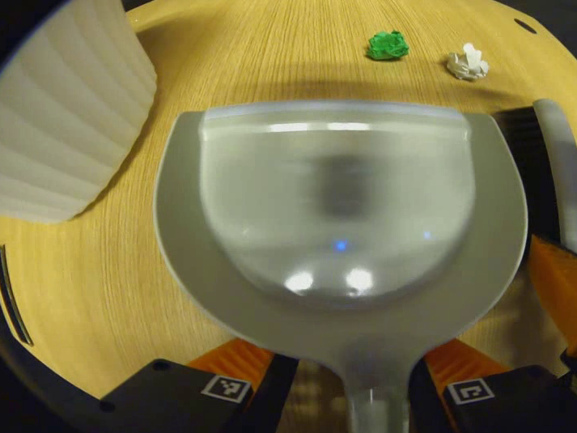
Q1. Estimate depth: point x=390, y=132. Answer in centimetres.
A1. approximately 15.1 cm

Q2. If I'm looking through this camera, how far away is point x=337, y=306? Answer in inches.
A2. approximately 5.3 in

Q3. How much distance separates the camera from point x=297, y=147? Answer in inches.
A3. approximately 6.3 in

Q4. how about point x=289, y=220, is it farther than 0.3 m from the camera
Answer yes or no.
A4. no

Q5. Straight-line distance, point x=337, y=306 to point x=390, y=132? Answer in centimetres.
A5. approximately 12.8 cm

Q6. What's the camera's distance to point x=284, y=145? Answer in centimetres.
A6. approximately 16.0 cm

